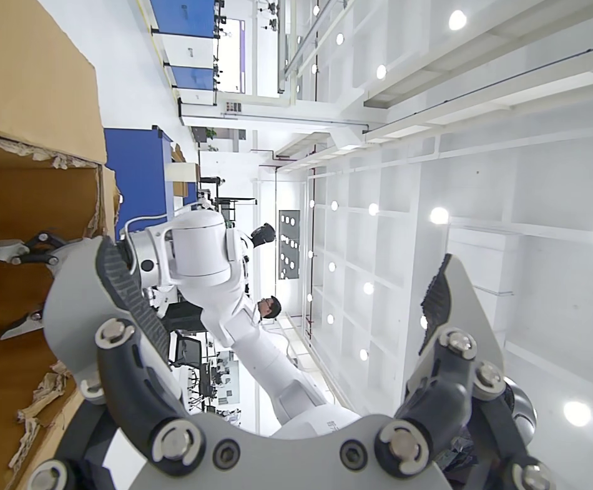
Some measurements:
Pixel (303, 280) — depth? Estimated at 1000.3 cm.
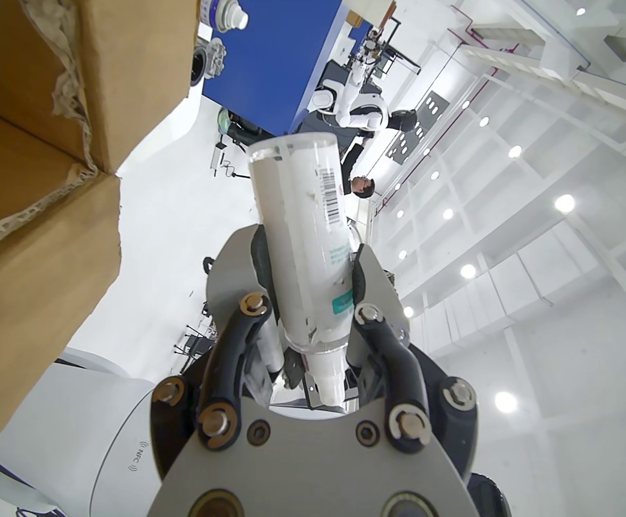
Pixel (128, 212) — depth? Estimated at 176.1 cm.
